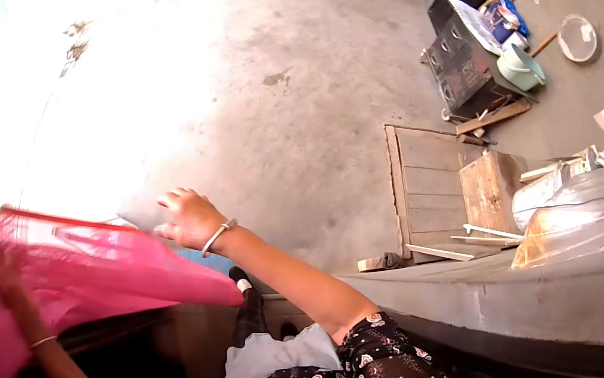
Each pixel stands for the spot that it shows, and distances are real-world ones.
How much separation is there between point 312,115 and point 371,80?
1.774 ft

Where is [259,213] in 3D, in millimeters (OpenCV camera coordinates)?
(-222, 125, 1317)

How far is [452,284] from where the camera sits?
342 mm

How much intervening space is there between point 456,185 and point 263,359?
5.463ft

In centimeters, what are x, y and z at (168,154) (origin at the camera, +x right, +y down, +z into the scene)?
(-79.1, -20.7, 136.8)

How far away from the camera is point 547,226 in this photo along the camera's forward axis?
29.4cm

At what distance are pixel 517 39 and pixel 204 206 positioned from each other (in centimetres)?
199.8

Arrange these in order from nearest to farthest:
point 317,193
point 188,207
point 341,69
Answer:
point 188,207
point 317,193
point 341,69

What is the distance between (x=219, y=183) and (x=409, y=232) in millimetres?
1126

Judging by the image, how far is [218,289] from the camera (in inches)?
32.12

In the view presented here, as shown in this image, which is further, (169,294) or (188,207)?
(169,294)

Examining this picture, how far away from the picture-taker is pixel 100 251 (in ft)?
1.584

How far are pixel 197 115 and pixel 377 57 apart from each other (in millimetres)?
1385

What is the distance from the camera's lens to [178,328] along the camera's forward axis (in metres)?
1.065

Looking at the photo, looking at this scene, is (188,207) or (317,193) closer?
(188,207)

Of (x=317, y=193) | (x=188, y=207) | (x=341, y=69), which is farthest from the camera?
(x=341, y=69)

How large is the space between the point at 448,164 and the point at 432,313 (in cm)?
147.9

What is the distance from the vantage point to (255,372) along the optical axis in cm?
38.8

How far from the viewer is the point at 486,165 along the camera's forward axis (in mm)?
1294

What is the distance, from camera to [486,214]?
4.292 ft

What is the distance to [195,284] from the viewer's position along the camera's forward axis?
0.717 meters

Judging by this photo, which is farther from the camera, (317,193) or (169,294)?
(317,193)

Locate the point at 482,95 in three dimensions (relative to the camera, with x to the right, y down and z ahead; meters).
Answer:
(1.149, -0.632, 1.297)
